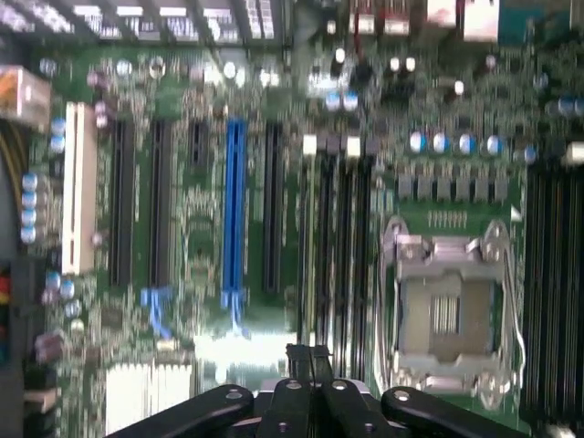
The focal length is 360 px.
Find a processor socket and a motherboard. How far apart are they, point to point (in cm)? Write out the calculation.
Processor socket: pixel (457, 341), depth ~ 19.4 cm
Motherboard: pixel (329, 195), depth ~ 19.5 cm
Gap in the image plane ~ 10.5 cm
Depth gap = 19.5 - 19.4 = 0.1 cm
Total distance = sqrt(gap in the image plane**2 + depth gap**2) = sqrt(10.5**2 + 0.1**2) = 10.5 cm
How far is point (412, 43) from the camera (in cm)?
19.0
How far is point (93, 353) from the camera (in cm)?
19.5
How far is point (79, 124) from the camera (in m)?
0.183
